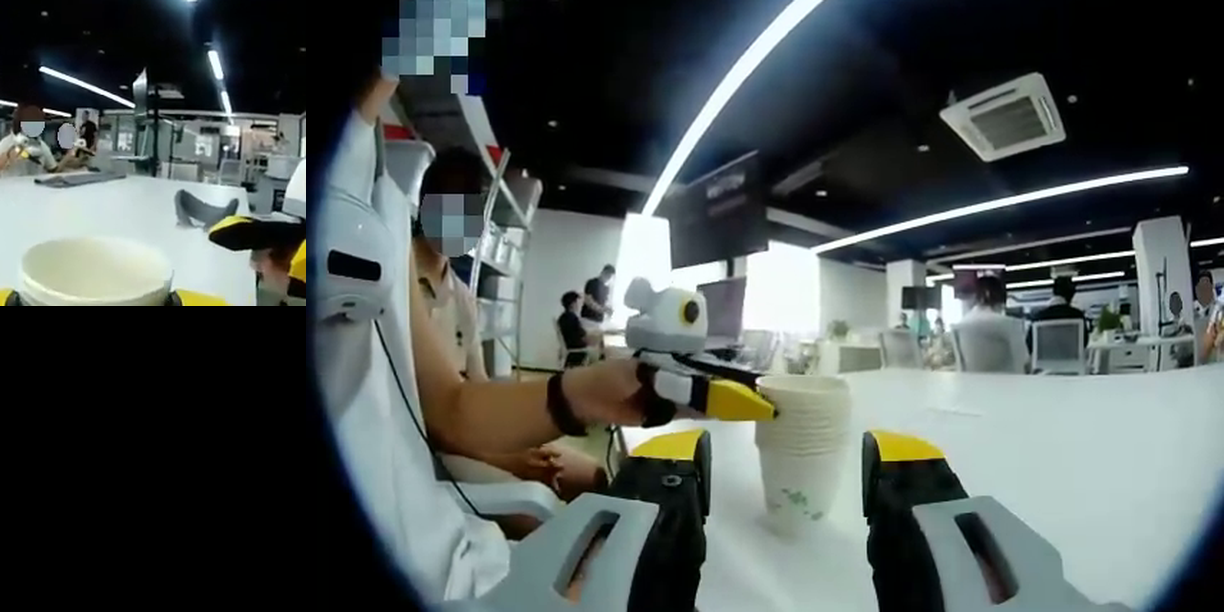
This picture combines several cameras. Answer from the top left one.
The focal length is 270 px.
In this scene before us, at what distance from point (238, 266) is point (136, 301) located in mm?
404

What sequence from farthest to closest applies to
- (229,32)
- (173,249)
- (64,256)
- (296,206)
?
(229,32), (173,249), (296,206), (64,256)

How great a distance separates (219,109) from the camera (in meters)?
5.93

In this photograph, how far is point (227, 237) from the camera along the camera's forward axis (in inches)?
7.86

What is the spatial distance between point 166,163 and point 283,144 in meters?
2.33

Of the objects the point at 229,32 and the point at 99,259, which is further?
the point at 229,32

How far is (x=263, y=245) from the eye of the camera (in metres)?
0.22

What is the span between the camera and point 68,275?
0.12 m

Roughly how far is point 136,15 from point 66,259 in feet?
11.31

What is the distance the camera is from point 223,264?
0.44m

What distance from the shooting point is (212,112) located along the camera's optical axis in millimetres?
5973

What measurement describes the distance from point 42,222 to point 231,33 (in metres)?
3.66

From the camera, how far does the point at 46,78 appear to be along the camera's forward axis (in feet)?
16.32

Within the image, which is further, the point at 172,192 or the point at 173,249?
the point at 172,192

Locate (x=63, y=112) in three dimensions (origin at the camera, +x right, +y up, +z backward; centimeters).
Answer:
(-174.8, 82.8, -511.1)

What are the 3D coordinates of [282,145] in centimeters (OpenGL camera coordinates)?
(252.9, 18.0, -484.6)

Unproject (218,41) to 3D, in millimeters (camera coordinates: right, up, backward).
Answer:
(1019, 1637, -3718)

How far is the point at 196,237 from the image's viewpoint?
585mm

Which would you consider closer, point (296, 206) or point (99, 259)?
point (99, 259)

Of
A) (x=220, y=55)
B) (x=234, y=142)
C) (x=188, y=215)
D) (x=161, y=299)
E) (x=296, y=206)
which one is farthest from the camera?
(x=234, y=142)

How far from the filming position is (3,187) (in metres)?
0.97

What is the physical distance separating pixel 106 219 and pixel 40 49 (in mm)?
3998

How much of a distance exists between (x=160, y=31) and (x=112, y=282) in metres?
3.79
